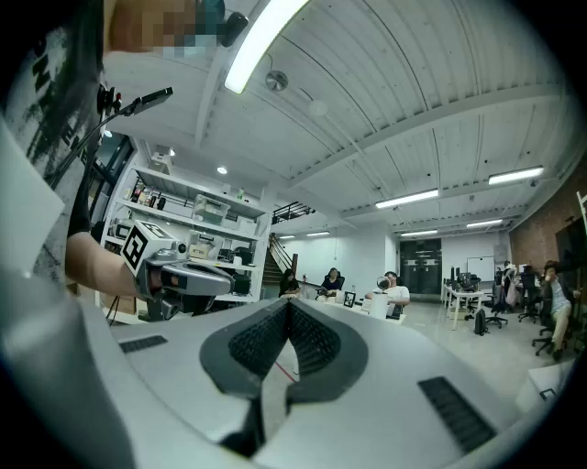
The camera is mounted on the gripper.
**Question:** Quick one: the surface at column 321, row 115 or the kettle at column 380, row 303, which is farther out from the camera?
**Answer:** The surface at column 321, row 115

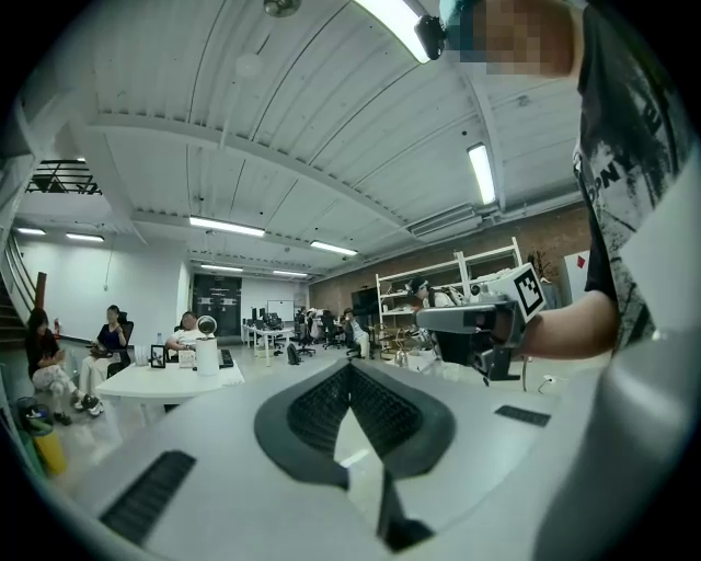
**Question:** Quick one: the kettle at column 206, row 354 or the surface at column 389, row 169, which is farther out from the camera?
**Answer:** The surface at column 389, row 169

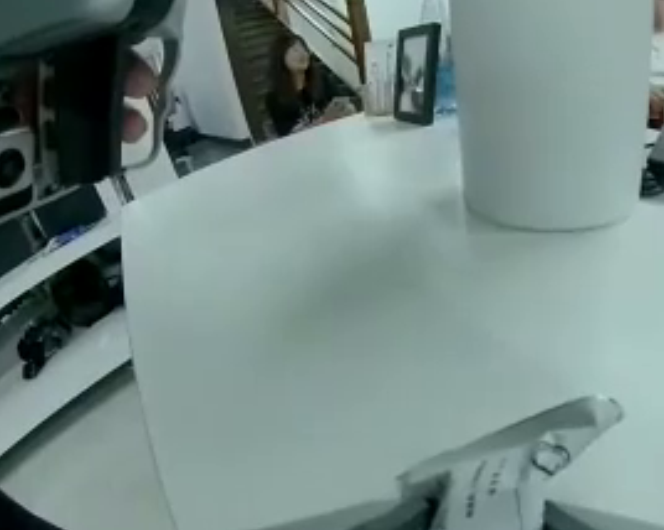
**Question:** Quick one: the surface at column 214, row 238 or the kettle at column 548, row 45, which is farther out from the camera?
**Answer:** The surface at column 214, row 238

